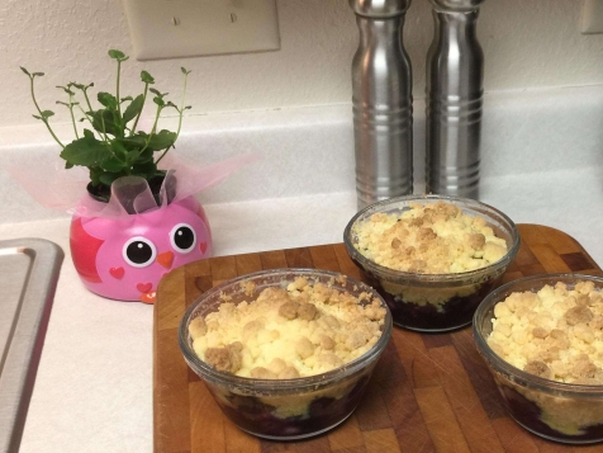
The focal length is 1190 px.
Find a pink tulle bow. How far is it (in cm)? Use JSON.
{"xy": [122, 189], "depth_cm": 74.6}
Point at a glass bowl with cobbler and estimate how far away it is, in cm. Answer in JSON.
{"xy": [285, 349], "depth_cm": 62.0}
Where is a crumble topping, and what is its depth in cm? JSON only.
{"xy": [288, 330], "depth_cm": 63.2}
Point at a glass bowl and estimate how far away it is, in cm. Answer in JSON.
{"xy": [285, 395], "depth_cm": 59.8}
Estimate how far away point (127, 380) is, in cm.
71.5
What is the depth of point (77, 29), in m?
0.820
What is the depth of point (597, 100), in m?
0.866
